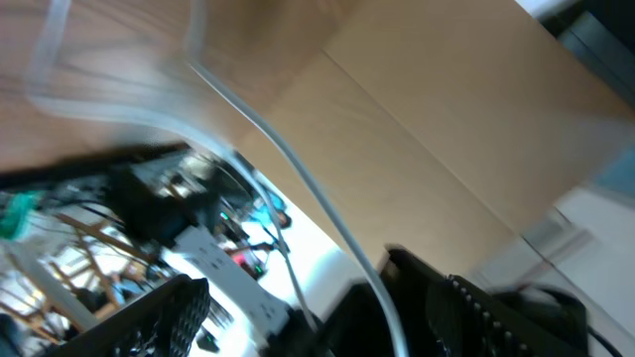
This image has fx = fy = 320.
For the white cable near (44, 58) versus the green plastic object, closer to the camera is the white cable.
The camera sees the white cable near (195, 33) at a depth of 42.4 centimeters.
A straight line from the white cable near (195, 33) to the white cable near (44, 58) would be 18.4 centimeters long.
